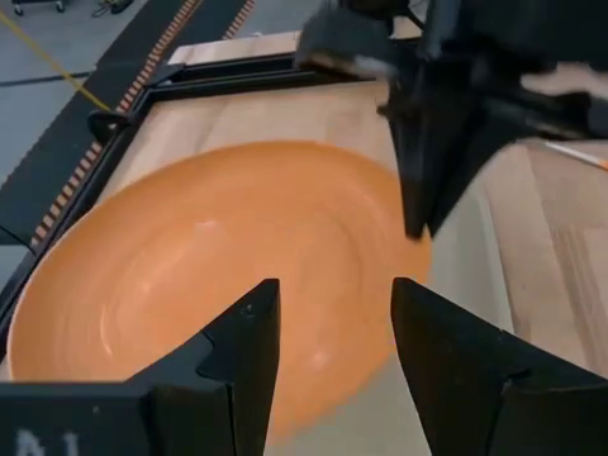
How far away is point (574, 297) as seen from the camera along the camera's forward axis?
1.141ft

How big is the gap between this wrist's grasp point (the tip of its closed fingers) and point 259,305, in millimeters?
28

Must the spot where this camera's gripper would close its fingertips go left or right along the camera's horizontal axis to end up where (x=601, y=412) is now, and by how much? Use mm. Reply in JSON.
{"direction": "right", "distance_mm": 22}

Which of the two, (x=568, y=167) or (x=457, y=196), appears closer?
(x=457, y=196)

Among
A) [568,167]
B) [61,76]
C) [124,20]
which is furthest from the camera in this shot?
[124,20]

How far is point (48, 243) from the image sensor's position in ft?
1.650

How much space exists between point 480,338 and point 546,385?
0.61 inches

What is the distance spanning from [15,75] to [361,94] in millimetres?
3830

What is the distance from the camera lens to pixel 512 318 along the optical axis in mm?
347

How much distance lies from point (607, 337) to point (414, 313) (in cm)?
32.4

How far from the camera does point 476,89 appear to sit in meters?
0.211

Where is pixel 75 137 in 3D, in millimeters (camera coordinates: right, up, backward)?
(-1417, 561, -2514)

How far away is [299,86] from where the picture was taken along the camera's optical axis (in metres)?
0.645

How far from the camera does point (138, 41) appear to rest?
3.256 meters

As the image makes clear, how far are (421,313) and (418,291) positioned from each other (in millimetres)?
11

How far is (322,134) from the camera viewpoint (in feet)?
1.837

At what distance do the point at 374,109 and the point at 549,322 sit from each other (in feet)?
1.156

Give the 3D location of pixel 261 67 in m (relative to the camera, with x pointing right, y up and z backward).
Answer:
(-0.071, 0.267, -0.683)

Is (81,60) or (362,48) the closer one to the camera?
(362,48)

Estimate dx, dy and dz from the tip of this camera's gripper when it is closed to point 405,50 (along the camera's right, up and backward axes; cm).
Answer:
(4.3, 11.0, -9.9)

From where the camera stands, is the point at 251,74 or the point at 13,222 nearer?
the point at 251,74

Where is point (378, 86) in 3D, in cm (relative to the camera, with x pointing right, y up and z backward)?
(10.9, 20.8, -60.6)

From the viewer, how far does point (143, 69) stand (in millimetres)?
2890

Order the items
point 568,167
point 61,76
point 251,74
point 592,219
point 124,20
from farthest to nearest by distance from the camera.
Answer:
point 124,20 > point 61,76 > point 251,74 > point 568,167 > point 592,219

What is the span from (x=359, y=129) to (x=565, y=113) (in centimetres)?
34.1

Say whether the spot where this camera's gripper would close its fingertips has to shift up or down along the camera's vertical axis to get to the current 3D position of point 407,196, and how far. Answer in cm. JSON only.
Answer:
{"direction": "up", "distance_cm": 3.8}

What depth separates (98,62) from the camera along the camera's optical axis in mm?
3154
